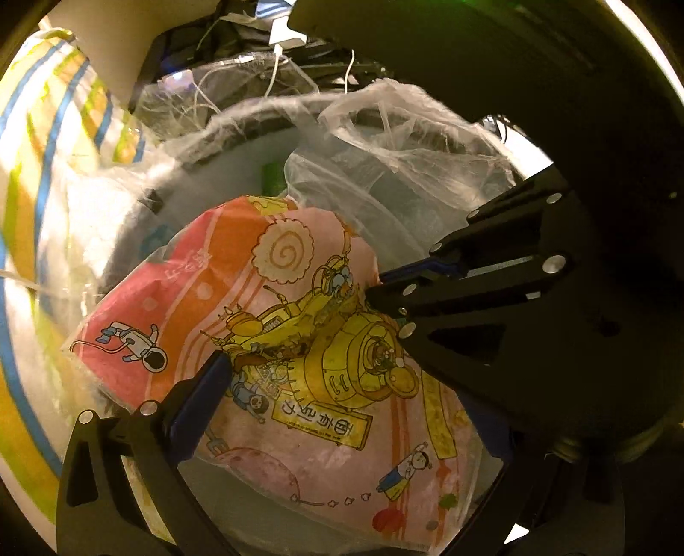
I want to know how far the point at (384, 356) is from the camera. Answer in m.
approximately 0.11 meters

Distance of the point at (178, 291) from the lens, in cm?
approximately 9 centimeters

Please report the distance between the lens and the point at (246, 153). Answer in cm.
approximately 12 centimeters

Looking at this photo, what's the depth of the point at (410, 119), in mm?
approximately 118 millimeters

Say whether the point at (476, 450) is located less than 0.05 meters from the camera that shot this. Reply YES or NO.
NO

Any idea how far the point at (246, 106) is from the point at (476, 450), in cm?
approximately 21 centimeters

